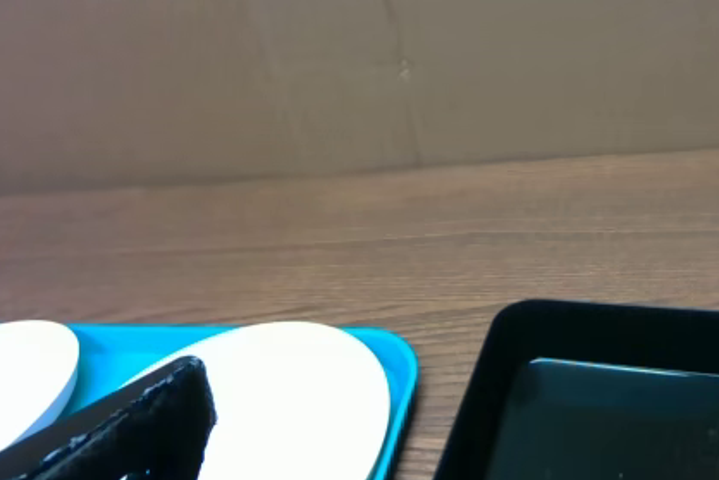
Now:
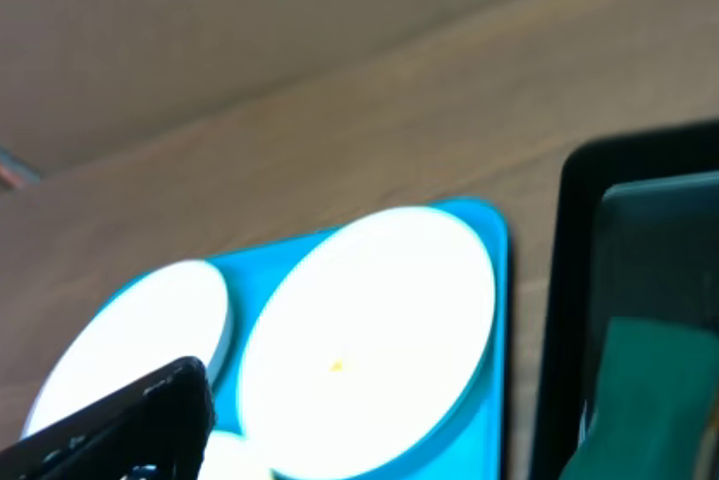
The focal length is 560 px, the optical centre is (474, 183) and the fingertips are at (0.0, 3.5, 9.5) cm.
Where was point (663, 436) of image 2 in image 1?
out of view
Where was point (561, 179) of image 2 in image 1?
[488, 334]
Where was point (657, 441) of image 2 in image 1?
out of view
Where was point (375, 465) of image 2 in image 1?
out of view
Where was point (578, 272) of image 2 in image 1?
[483, 436]
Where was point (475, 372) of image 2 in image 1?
out of view
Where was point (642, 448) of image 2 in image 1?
out of view
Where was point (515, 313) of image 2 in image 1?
[399, 467]
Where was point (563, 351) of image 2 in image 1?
out of view
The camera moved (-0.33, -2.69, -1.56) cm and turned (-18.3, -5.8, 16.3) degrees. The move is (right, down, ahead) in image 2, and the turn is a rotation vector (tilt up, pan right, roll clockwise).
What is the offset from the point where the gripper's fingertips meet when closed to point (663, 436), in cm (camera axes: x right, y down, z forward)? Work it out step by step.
In image 1: out of view, so can't triangulate
Depth by eye ≈ 23.6 cm
Right of the camera = (x - centre x) × depth / focal length = (663 - 474) × 23.6 / 560 = 8.0 cm
Down from the camera = (y - centre y) × depth / focal length = (436 - 183) × 23.6 / 560 = 10.7 cm
From the fingertips = (right, down, depth) - fingertips = (8.0, 10.7, 23.6) - (0.0, 3.5, 9.5) = (8.0, 7.2, 14.1) cm
Between the fingers? no
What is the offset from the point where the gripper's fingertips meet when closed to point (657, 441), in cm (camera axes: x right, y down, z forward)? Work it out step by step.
In image 1: out of view, so can't triangulate
Depth by eye ≈ 23.6 cm
Right of the camera ≈ 7.8 cm
Down from the camera ≈ 11.0 cm
From the fingertips = (right, down, depth) - fingertips = (7.8, 11.0, 23.6) - (0.0, 3.5, 9.5) = (7.8, 7.5, 14.1) cm
Between the fingers? no
